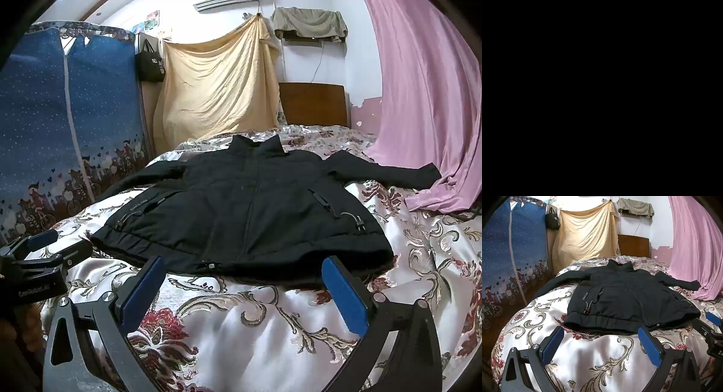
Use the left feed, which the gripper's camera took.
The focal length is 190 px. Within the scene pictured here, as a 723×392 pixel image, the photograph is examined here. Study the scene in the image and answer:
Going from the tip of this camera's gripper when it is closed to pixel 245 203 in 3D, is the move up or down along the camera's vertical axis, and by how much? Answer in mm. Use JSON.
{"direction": "up", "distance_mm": 38}

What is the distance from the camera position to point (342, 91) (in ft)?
4.898

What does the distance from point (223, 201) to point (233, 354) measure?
0.293m

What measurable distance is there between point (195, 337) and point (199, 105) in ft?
5.437

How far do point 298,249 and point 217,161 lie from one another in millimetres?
515

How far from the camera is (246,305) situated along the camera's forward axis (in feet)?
0.438

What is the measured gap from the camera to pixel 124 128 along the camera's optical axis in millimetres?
1029

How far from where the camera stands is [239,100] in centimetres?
143.3

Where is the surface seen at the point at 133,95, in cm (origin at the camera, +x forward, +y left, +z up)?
(107.2, 85.7, 84.2)

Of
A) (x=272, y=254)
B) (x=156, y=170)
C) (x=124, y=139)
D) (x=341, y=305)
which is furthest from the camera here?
(x=124, y=139)

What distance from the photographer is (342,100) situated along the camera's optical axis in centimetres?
154.2

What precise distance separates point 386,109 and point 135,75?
1.781 m

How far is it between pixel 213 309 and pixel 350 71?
2.208 metres

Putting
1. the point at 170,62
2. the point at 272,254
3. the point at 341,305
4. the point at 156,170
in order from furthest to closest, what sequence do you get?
the point at 170,62
the point at 156,170
the point at 272,254
the point at 341,305

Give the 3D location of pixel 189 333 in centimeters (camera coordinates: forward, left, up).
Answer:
(10.8, 4.0, -9.5)

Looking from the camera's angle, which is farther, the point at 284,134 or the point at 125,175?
the point at 284,134

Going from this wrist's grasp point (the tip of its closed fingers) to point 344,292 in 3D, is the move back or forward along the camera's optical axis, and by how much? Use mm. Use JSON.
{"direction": "back", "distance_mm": 54}

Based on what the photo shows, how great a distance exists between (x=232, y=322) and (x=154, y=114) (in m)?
1.788

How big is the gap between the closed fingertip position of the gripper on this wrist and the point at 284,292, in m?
0.102

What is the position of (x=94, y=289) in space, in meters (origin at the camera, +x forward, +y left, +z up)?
(0.137, 0.161, -0.092)

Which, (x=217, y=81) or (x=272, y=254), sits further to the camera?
(x=217, y=81)

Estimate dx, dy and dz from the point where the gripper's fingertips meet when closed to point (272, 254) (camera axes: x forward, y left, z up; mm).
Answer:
(104, -37, -28)

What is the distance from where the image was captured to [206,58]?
1.431m

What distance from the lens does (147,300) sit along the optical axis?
7.9cm

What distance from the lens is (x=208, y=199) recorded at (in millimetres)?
361

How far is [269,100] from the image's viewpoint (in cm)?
164.7

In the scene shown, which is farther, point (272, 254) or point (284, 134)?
point (284, 134)
